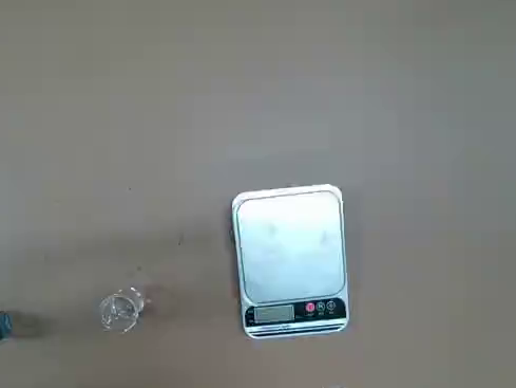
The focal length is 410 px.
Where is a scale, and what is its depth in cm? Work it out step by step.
Position in the image: (289, 231)
Edge pixels: (285, 188), (298, 334)
Size in the image = √((298 − 285)² + (334 − 188)²) = 147 px
Physical size ≈ 20.1 cm
Distance from the camera = focal length × physical size ÷ size in the image = 410 × 20.1 ÷ 147 = 56.1 cm
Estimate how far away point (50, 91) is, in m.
0.543
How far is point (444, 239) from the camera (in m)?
0.563
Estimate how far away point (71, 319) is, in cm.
58.7
